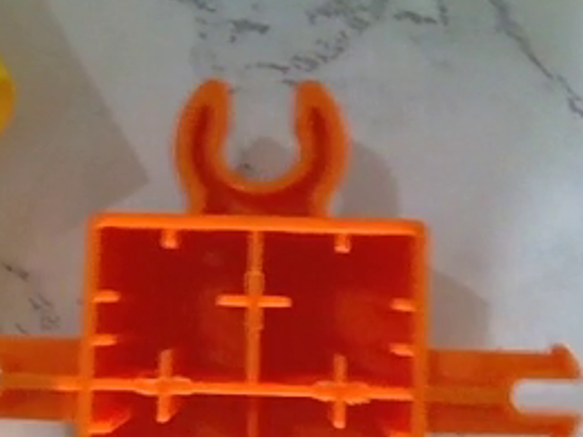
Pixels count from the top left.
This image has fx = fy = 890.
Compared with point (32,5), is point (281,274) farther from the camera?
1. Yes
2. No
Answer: 2
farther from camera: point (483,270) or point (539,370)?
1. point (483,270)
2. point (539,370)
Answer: 1
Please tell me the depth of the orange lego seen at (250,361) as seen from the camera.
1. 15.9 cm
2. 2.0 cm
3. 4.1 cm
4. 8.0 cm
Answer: 4
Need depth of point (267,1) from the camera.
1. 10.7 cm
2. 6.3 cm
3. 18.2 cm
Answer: 1
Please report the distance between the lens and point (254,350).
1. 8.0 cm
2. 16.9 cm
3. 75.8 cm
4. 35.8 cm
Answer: 1
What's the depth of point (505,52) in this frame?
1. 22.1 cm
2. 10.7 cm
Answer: 2
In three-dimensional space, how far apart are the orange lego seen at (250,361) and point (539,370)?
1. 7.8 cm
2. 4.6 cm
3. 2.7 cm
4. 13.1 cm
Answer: 3
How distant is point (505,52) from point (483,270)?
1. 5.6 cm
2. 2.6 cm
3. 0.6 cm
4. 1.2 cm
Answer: 2
